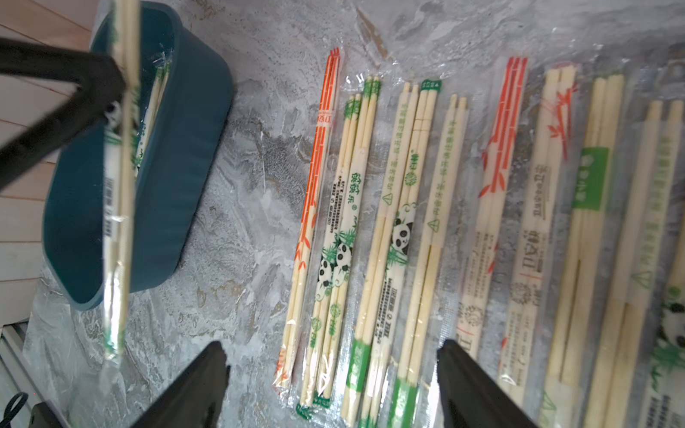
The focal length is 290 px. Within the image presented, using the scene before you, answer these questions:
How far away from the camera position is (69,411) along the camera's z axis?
1.187ft

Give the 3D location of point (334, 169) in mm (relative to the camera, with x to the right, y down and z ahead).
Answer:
(-6, -31, 207)

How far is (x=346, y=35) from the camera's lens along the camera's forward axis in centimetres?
20.9

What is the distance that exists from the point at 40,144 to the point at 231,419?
0.220 m

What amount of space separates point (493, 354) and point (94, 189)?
0.404 m

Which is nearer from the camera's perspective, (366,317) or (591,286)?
(591,286)

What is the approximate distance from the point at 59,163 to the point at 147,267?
6.50 inches

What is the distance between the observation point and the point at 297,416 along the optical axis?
0.206 metres

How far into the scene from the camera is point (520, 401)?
0.474ft

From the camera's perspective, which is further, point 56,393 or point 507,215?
point 56,393

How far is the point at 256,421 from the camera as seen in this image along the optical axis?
22.3 cm

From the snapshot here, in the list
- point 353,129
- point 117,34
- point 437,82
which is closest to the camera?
point 117,34

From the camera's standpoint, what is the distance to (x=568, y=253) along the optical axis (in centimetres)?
13.9

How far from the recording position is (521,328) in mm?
145

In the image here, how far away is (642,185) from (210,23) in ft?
1.186

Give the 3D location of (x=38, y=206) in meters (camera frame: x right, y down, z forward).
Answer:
(-0.537, -0.013, 0.493)

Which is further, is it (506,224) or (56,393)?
(56,393)

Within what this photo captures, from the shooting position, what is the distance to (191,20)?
30.8cm

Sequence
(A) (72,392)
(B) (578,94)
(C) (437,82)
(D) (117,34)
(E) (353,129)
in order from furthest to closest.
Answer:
(A) (72,392)
(E) (353,129)
(C) (437,82)
(B) (578,94)
(D) (117,34)

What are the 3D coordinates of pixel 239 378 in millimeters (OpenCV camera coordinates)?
(-82, 120, 234)

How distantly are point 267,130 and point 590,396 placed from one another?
0.805 ft

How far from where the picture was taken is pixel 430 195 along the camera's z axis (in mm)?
169

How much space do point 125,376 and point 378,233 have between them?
318 millimetres
